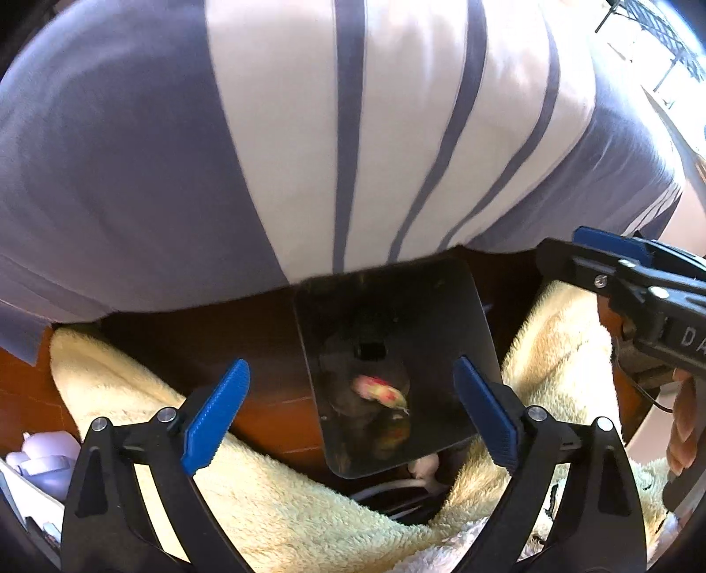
Is the spot at 505,340 or the spot at 239,482 the nearer one? the spot at 239,482
Give the pixel coordinates of the red-brown wooden floor. If something is missing from the image, reply skip. 274,410
